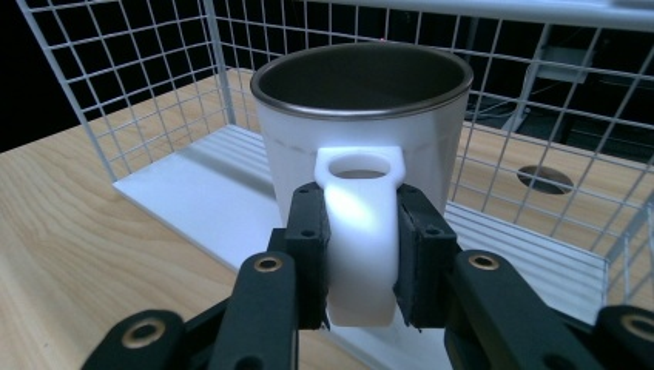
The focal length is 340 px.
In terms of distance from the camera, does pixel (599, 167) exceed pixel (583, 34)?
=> no
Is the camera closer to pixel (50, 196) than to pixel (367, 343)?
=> no
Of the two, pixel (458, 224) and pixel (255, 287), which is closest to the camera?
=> pixel (255, 287)
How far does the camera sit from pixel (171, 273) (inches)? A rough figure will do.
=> 10 inches
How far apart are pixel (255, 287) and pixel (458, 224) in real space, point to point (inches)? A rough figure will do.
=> 9 inches
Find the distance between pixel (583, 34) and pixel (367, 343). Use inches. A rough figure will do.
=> 72 inches
